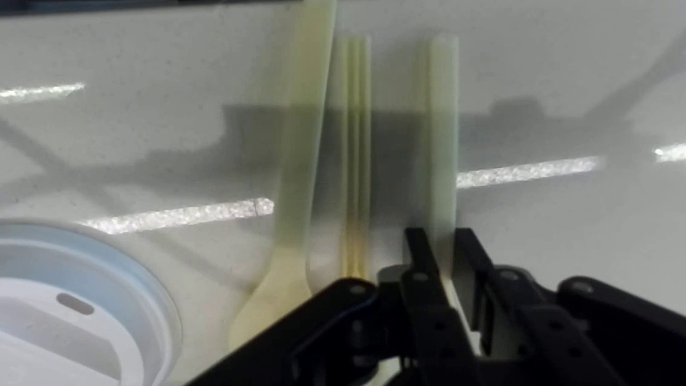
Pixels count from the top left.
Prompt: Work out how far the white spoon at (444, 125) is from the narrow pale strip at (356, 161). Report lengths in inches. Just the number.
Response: 1.2

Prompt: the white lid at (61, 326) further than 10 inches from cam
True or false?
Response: false

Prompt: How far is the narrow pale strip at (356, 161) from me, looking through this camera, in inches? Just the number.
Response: 6.0

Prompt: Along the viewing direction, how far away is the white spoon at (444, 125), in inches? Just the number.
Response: 5.8

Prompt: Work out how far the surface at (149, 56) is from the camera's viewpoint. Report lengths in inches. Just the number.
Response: 5.1

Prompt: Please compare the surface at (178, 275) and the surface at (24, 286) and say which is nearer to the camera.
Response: surface at (24, 286)

